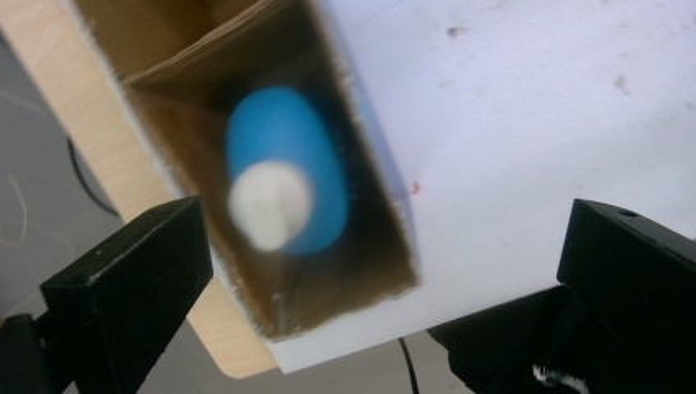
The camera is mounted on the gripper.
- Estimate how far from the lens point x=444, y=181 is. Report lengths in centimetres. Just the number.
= 32.6
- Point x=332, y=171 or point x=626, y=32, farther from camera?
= point x=626, y=32
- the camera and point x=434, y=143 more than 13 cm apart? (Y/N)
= Y.
